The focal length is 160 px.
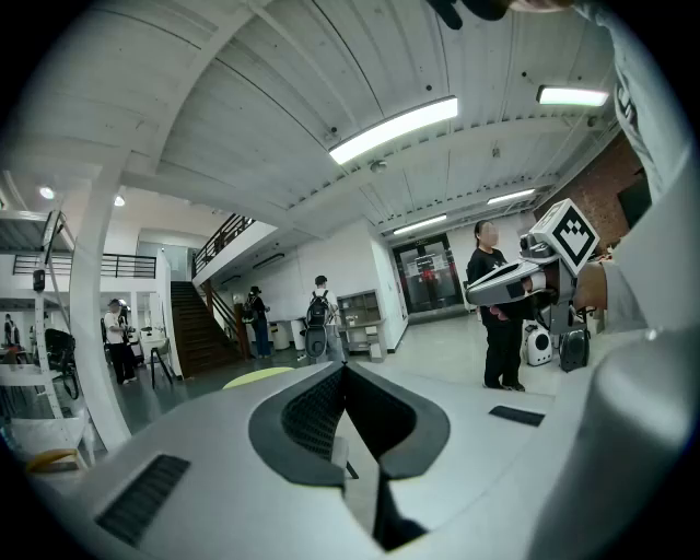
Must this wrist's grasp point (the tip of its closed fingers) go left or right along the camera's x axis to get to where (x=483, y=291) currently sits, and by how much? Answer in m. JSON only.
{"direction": "right", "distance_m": 0.162}

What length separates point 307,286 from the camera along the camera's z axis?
405.2cm

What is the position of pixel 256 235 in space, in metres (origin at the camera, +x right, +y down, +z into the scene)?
(-1.816, -0.883, 2.968)

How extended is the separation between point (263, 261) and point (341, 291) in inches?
84.73

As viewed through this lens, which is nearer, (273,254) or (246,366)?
(246,366)

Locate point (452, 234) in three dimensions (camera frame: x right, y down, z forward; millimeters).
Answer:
(3455, -1516, 4848)

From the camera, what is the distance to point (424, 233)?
4.888m

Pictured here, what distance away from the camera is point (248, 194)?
1978 millimetres

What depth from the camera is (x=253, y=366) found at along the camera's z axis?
105.82 inches

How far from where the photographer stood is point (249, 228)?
309.3 centimetres

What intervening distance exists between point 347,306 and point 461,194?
3.610 metres

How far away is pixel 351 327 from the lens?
3.084m

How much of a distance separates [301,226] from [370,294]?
190.7 cm

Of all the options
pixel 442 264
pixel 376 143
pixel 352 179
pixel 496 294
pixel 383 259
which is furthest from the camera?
pixel 442 264

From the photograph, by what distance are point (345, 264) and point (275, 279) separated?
7.749ft

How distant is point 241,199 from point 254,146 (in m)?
0.784

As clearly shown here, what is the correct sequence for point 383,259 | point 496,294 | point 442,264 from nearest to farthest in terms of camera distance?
point 496,294, point 383,259, point 442,264

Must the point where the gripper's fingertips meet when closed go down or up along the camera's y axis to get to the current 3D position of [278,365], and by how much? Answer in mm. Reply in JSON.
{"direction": "down", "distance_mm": 1503}

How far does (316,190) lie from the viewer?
2346 millimetres

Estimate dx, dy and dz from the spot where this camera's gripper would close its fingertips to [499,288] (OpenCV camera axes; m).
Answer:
(0.169, -0.044, 0.043)

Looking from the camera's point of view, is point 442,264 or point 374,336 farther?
point 442,264

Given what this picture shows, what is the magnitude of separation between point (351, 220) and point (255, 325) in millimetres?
3148

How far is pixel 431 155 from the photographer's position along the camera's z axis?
5.873ft

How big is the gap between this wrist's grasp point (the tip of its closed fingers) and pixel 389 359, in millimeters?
3151

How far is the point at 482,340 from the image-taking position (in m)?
2.400

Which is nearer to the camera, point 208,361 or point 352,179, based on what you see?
point 352,179

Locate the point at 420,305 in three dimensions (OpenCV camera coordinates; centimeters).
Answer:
(248.7, 88.2, 536.5)
